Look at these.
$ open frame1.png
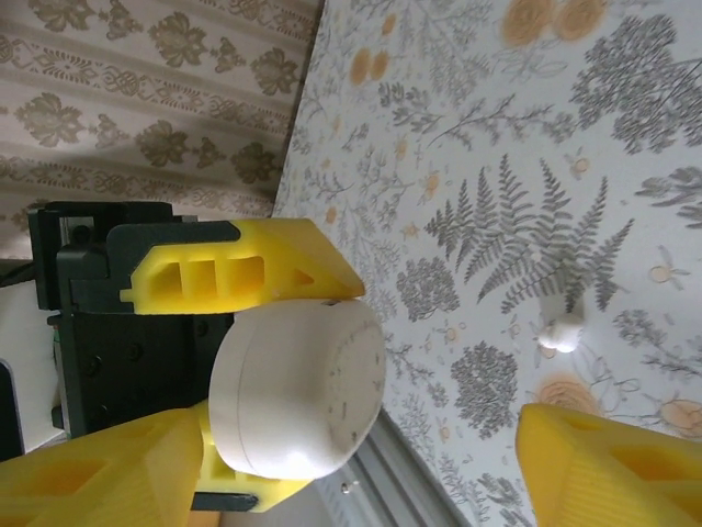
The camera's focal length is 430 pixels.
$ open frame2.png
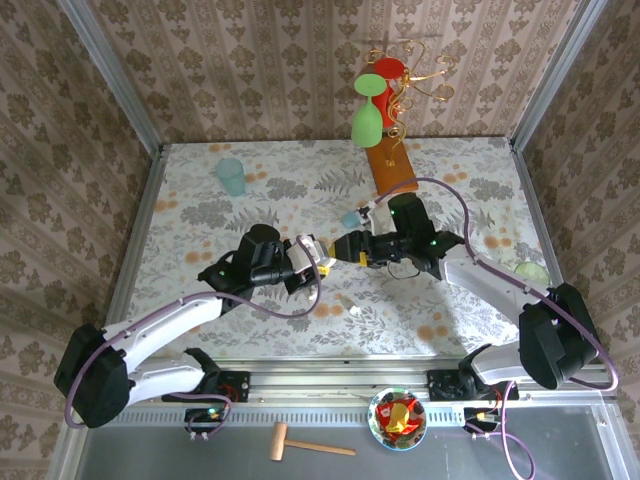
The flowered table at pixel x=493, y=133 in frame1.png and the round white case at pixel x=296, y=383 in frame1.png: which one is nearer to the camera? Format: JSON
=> {"result": "round white case"}
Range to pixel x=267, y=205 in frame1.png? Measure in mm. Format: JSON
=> {"result_mm": 729}
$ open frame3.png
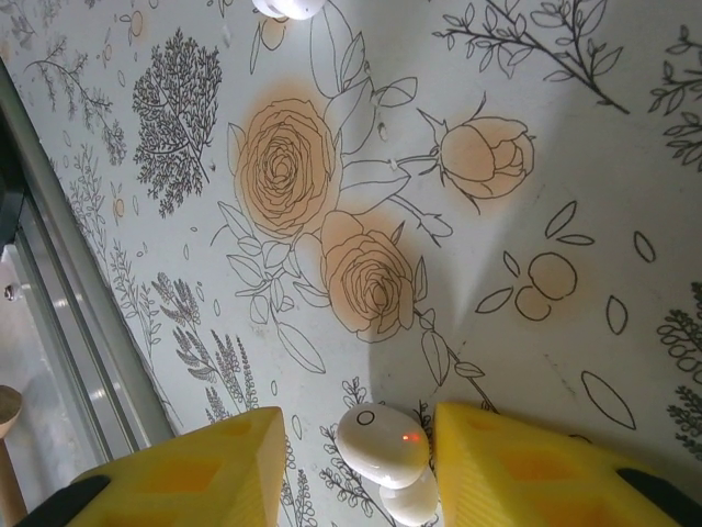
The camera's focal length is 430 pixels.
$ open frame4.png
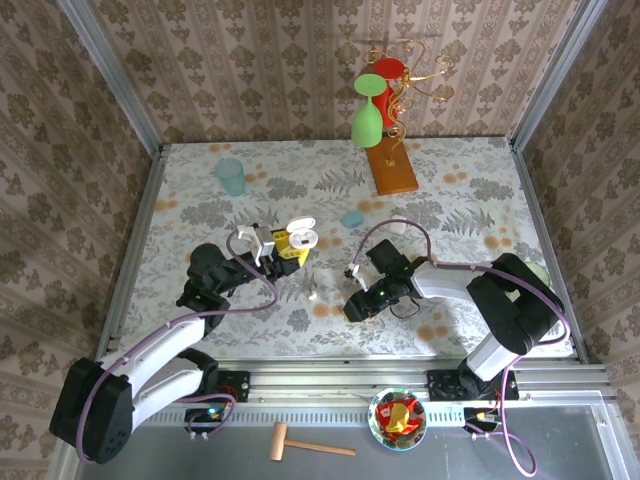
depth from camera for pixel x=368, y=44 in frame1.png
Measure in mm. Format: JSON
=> {"result_mm": 453}
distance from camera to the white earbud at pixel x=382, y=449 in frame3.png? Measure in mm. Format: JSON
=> {"result_mm": 92}
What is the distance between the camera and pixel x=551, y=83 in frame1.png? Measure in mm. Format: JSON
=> {"result_mm": 262}
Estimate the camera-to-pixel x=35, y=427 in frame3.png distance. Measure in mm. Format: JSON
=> {"result_mm": 273}
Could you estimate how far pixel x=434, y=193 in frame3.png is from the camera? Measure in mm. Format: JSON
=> {"result_mm": 91}
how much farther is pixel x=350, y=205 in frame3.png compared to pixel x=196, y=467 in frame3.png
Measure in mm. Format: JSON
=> {"result_mm": 34}
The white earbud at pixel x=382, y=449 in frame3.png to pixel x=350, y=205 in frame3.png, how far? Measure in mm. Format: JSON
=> {"result_mm": 56}
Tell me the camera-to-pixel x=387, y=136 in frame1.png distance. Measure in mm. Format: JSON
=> {"result_mm": 407}
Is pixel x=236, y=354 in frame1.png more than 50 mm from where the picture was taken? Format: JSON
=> {"result": true}
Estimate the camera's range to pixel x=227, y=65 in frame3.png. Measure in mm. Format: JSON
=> {"result_mm": 130}
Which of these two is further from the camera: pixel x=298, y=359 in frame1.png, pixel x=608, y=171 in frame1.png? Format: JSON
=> {"result": "pixel x=608, y=171 in frame1.png"}
